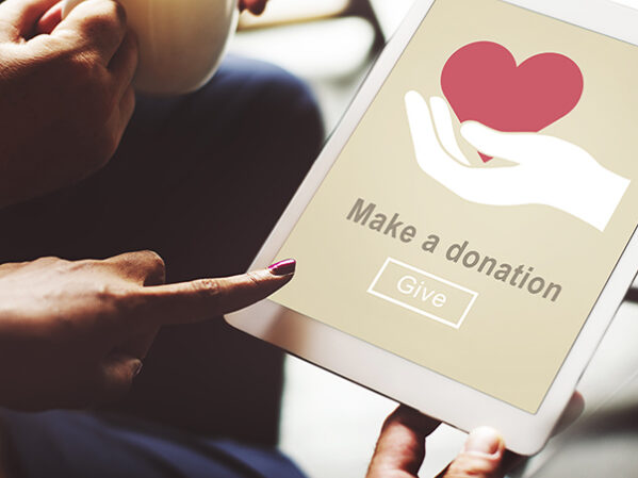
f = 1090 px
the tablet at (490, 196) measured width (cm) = 16
